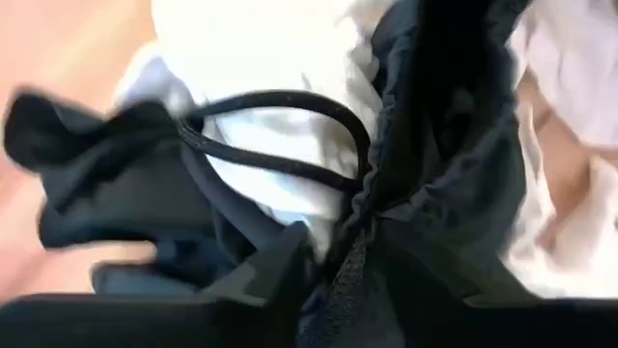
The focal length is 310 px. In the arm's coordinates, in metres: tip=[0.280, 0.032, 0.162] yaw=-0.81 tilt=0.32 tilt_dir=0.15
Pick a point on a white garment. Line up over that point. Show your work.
White garment: at (574, 76)
Spot straight below the gripper: (340, 231)
Offset right in the image ≈ 0.278 m
Offset up in the image ≈ 0.098 m
Image right, in the arm's axes = (cos(yaw), sin(yaw)) = (cos(-0.81), sin(-0.81)) = (0.689, -0.724)
Image up, in the arm's axes = (-sin(yaw), cos(yaw)) = (0.724, 0.689)
Move = offset right × image right + offset up × image up = 0.278 × (0.689, -0.724) + 0.098 × (0.724, 0.689) = (0.262, -0.134) m
Goal = tip + move = (0.280, 0.032) + (0.262, -0.134) = (0.542, -0.102) m
Length of the move = √(0.262² + (-0.134)²) = 0.294 m
Lined up before moving (within 0.02 m)? 0.294 ≥ 0.02, so no
